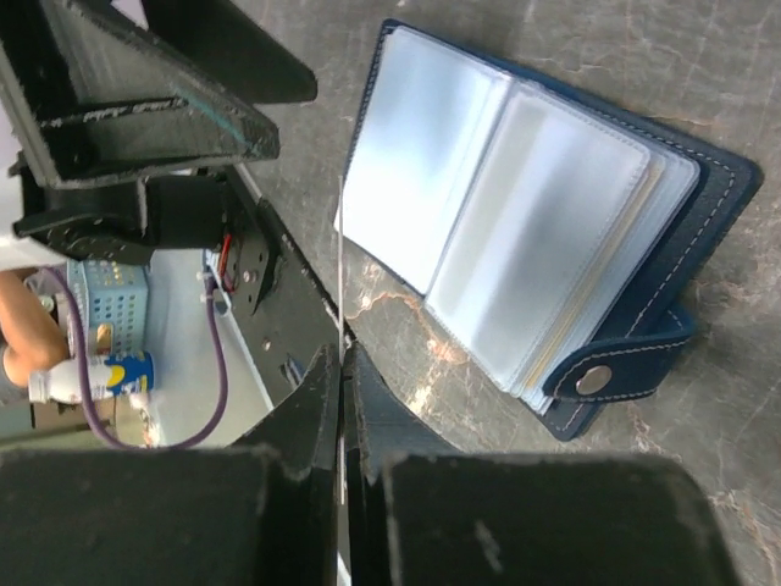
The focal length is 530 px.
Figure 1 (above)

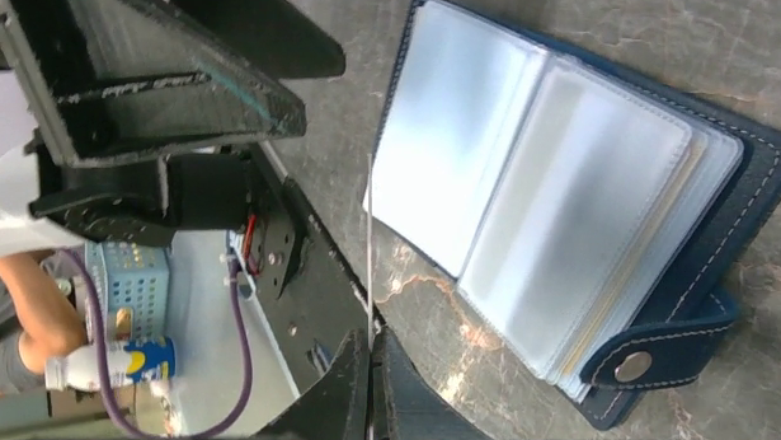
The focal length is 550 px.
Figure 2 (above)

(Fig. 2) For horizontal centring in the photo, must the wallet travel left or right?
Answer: left
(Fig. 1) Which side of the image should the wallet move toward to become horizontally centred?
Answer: left
